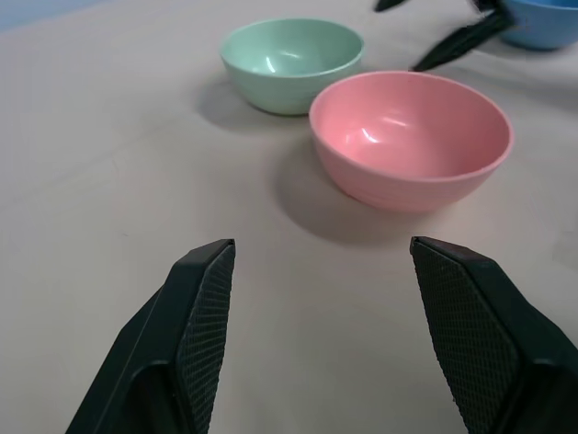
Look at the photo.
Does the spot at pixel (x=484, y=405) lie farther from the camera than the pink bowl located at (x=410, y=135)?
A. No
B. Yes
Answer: A
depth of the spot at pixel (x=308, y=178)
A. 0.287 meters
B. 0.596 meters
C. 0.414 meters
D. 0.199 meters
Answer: A
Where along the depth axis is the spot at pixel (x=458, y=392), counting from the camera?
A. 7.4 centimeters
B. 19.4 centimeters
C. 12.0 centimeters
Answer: A
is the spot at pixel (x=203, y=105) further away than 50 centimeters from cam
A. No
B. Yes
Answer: A
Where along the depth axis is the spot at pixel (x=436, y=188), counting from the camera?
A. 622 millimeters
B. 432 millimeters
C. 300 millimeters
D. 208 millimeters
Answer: D
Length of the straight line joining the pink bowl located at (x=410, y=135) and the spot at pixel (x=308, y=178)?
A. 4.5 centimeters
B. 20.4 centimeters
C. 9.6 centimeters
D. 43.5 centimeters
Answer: C
